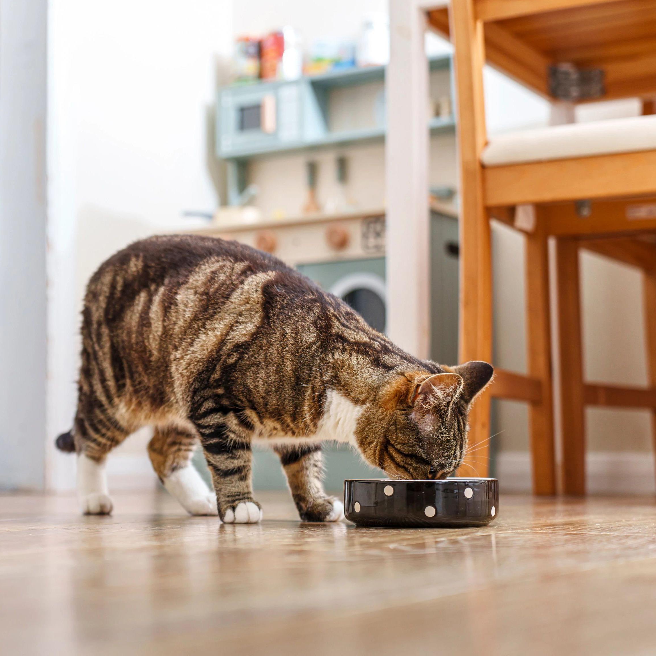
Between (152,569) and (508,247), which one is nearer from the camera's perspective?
(152,569)

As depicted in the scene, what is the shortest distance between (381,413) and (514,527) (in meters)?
0.24

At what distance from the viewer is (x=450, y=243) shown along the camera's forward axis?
10.6 ft

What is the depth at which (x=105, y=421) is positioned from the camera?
176 cm

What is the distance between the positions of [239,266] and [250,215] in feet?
7.26

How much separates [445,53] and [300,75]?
2.21 ft

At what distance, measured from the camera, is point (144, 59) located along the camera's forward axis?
12.6 feet

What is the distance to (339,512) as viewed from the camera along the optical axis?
1525mm

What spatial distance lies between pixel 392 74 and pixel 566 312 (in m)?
0.86

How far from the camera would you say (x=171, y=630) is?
0.54 m

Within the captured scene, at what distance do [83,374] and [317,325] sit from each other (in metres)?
0.55

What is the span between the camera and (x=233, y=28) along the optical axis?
4.43 metres

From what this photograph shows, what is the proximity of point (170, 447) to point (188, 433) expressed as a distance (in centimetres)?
4

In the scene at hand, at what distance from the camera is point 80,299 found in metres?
3.24

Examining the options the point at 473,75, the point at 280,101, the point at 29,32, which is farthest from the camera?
the point at 280,101

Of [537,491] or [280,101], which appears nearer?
[537,491]

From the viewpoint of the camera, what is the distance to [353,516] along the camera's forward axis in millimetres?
1347

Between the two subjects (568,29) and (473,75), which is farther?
(568,29)

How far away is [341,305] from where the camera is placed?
1.56 meters

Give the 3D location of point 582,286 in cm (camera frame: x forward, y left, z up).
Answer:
(330, -86, 14)

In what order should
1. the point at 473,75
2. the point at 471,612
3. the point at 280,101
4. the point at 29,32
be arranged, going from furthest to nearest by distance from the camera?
1. the point at 280,101
2. the point at 29,32
3. the point at 473,75
4. the point at 471,612

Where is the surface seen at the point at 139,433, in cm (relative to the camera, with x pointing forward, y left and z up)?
(371, 72, -40)

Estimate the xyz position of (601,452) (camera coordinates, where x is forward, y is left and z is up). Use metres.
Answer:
(3.22, -0.90, -0.41)
